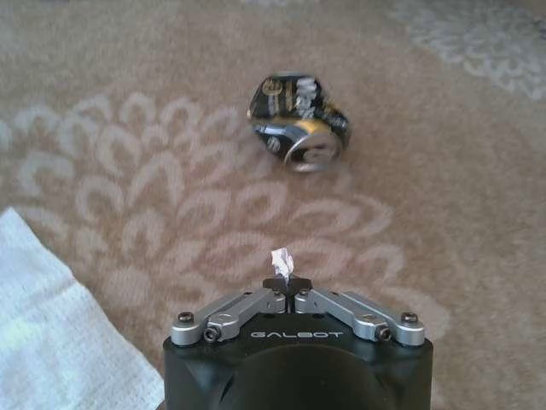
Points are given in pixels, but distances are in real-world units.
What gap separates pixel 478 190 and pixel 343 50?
0.909 ft

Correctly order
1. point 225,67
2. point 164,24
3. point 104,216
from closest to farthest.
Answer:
point 104,216, point 225,67, point 164,24

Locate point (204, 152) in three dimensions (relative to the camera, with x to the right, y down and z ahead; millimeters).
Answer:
(-60, -51, 310)

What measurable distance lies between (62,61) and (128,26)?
0.113m

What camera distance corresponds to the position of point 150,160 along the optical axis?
294 mm

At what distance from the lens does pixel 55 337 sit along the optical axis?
18.0 cm

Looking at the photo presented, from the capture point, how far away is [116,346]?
18.8 cm

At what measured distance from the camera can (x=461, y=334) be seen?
0.237 metres

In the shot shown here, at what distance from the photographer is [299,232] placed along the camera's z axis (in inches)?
10.70

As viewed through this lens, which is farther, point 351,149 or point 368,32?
point 368,32

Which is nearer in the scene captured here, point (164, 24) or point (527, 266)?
point (527, 266)

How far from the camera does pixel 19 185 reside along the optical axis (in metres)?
0.256

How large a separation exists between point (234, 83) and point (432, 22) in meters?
0.452

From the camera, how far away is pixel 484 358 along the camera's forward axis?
0.751ft

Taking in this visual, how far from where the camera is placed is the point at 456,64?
51.7 cm

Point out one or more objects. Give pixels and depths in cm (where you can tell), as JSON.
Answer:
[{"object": "crushed can", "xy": [299, 124], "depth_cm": 27.5}, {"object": "tiny white scrap", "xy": [281, 259]}]

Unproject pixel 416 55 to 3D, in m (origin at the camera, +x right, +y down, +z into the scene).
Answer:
(0.230, -0.236, 0.515)

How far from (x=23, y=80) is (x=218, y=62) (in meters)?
0.207
